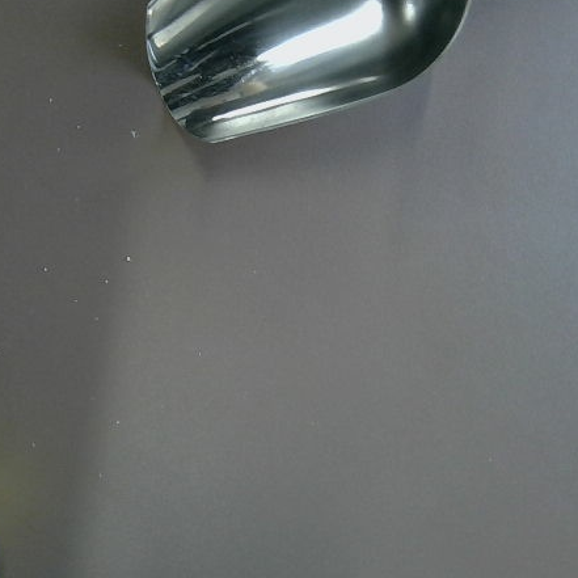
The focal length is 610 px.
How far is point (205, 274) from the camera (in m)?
0.313
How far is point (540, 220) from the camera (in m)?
0.310
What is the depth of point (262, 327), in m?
0.316
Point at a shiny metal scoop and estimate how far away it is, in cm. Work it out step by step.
Position in the image: (307, 33)
Edges: (146, 45), (446, 45)
Size in pixels = 446 − 146 = 300 px
Actual size ≈ 13.5 cm
Distance from the camera = focal length × actual size / size in pixels = 610 × 13.5 / 300 = 27.4 cm
